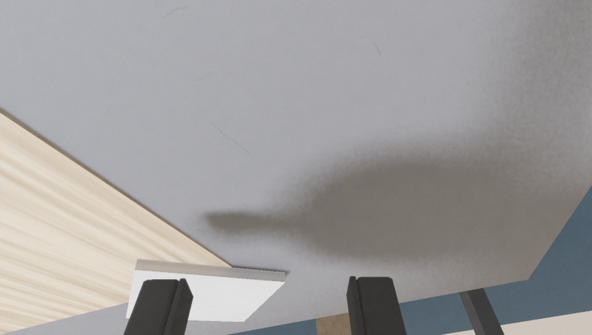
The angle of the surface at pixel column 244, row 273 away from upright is 0 deg.
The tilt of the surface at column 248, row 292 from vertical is 90 deg.
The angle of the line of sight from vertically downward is 50 deg.
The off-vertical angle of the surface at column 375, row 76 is 90 deg.
